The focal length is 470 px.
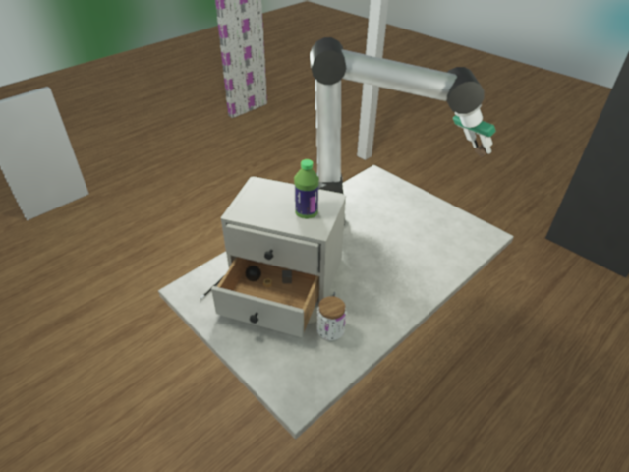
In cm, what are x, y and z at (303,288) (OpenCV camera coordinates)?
(-3.7, 16.8, 150.6)

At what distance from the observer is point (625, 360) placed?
2.291 metres

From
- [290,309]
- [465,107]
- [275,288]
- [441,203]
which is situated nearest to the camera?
[290,309]

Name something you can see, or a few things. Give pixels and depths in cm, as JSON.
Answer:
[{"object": "jar", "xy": [331, 318], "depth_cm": 131.1}, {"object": "bottle", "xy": [307, 192], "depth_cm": 130.3}]

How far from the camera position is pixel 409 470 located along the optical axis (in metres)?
1.879

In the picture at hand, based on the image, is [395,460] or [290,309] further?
[395,460]

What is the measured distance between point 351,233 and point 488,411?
1.042m

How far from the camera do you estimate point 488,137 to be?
57.71 inches

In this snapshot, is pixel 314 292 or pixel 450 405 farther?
pixel 450 405

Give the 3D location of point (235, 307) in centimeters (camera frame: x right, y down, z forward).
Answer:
(-23.1, 20.8, 137.0)

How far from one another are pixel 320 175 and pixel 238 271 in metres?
0.430

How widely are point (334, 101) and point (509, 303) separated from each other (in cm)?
166.1

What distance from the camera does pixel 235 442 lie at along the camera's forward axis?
1.944 m

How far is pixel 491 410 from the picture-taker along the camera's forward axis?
208.1 centimetres

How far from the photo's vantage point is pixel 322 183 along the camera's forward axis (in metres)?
1.621

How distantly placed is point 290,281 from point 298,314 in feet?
0.745

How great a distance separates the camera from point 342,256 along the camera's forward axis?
1.646 m

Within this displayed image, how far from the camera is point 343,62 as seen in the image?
4.369ft
